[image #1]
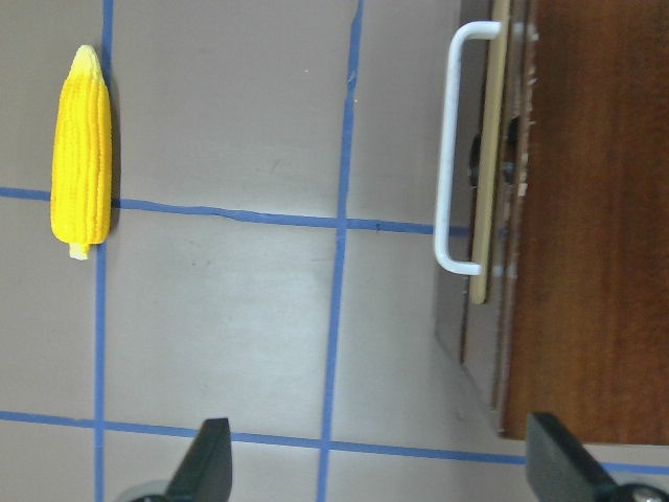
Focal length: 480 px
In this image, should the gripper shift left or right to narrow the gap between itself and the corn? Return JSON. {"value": "left"}
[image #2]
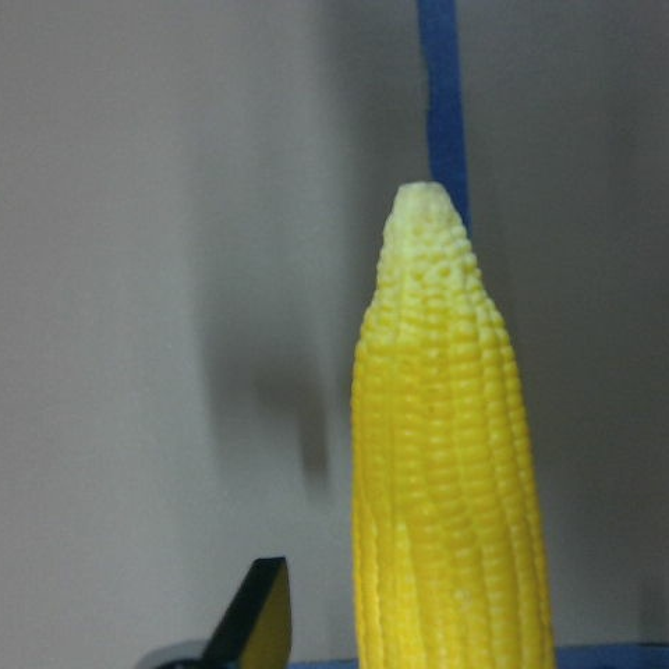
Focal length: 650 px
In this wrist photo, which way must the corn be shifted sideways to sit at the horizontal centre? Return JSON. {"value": "left"}
